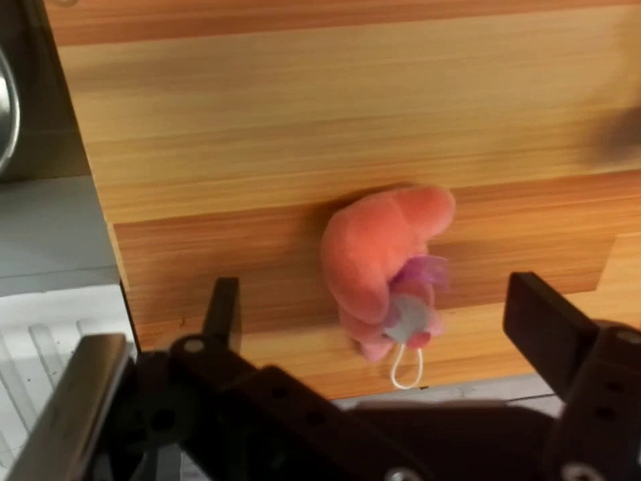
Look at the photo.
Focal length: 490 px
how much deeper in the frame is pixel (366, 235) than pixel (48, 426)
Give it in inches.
about 3.2 inches
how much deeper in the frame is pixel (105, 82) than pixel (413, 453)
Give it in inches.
about 2.7 inches
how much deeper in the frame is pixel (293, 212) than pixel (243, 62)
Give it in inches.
about 1.2 inches
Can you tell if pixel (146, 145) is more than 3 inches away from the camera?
yes
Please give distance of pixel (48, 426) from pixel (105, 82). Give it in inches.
about 4.0 inches
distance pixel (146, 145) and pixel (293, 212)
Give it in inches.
about 2.2 inches
